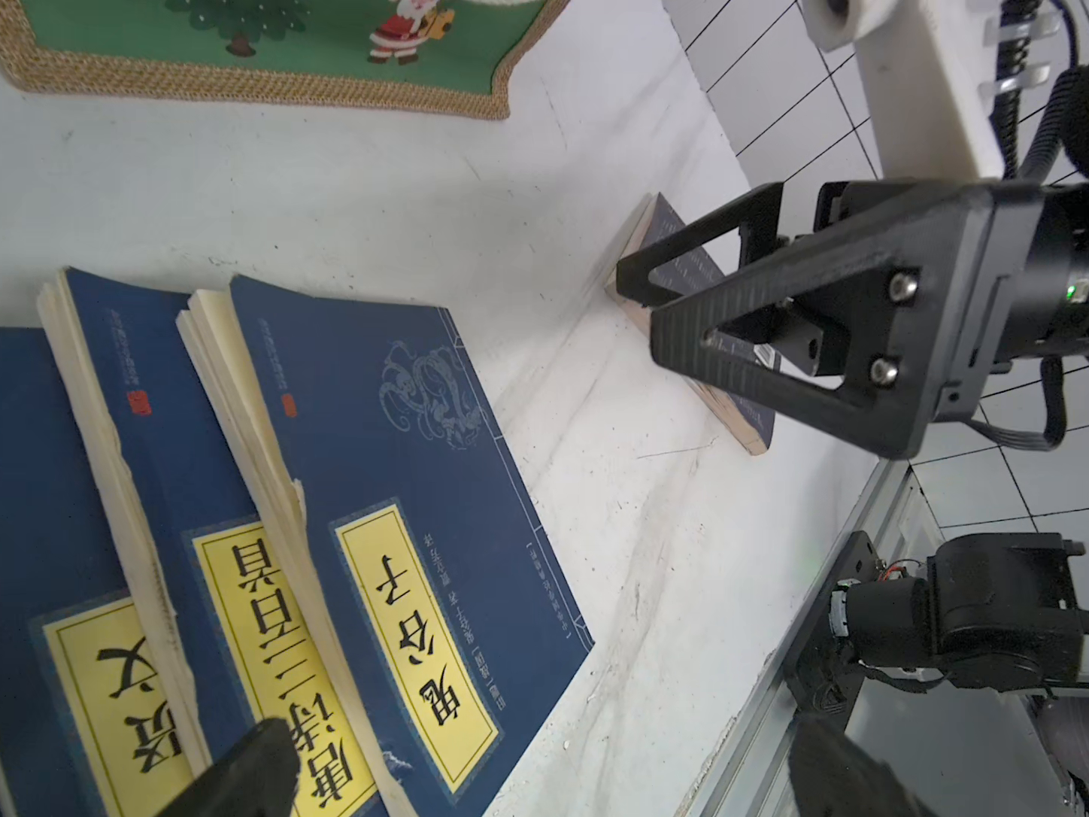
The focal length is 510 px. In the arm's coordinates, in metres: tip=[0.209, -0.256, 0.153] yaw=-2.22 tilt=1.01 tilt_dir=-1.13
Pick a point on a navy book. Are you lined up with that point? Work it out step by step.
Navy book: at (459, 625)
Going straight down, the gripper lands at: (369, 711)
Error right in the picture ≈ 0.037 m
Error up in the picture ≈ 0.027 m
Picture right, in the arm's axes = (cos(yaw), sin(yaw)) = (cos(-2.22), sin(-2.22)) = (-0.605, -0.797)
Picture up, in the arm's axes = (-sin(yaw), cos(yaw)) = (0.797, -0.605)
Move = error right × picture right + error up × picture up = 0.037 × (-0.605, -0.797) + 0.027 × (0.797, -0.605) = (-0.001, -0.046) m
Target = tip + move = (0.209, -0.256) + (-0.001, -0.046) = (0.208, -0.302) m
Distance to move = √((-0.001)² + (-0.046)²) = 0.046 m
Lined up (within 0.02 m)? 0.046 ≥ 0.02, so no
